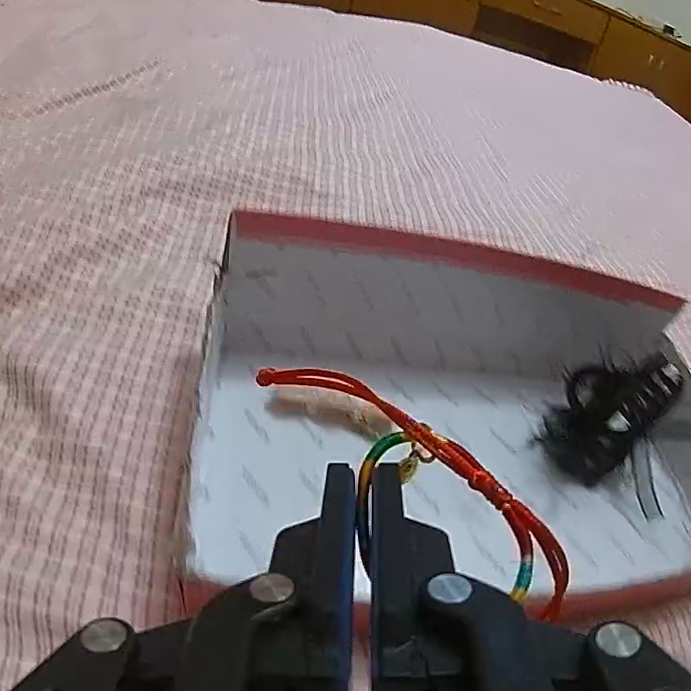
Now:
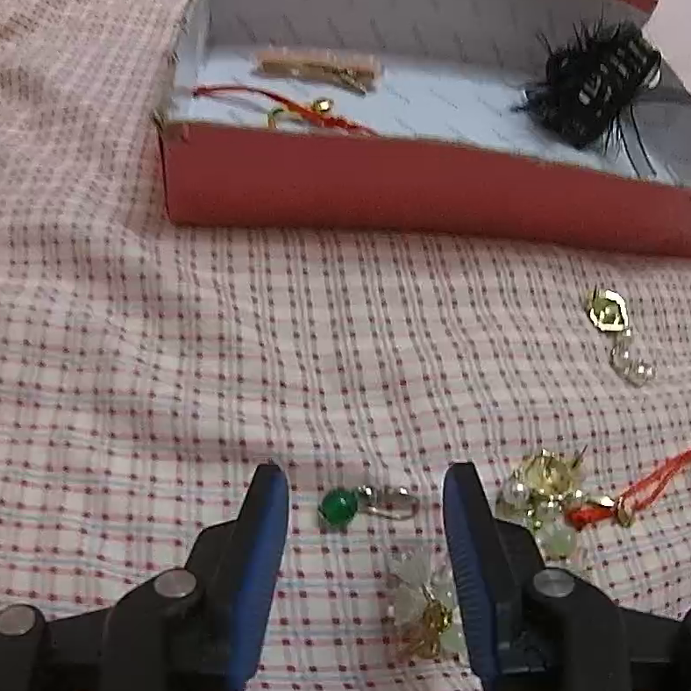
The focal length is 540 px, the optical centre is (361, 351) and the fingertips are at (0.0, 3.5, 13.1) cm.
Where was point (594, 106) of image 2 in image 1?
[611, 446]
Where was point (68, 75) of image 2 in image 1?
[77, 391]
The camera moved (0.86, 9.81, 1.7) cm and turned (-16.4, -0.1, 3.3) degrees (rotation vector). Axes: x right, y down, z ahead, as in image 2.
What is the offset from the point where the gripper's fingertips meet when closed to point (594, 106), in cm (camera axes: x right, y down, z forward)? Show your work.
Match in image 1: (611, 446)
Lens distortion: too large to triangulate
Estimated depth: about 25.5 cm
Right of the camera: about 12.8 cm
Down from the camera: about -13.5 cm
From the fingertips = (right, down, depth) - fingertips = (12.8, -13.5, 25.5) - (0.0, 3.5, 13.1) = (12.8, -17.0, 12.4) cm
Is that point where the fingertips would close? no
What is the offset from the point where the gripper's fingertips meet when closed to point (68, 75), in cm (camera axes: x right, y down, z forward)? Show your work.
Match in image 1: (77, 391)
Lens distortion: too large to triangulate
Estimated depth: about 21.6 cm
Right of the camera: about -14.7 cm
Down from the camera: about -13.9 cm
From the fingertips = (right, down, depth) - fingertips = (-14.7, -13.9, 21.6) - (0.0, 3.5, 13.1) = (-14.7, -17.4, 8.5) cm
Is that point where the fingertips would close? no
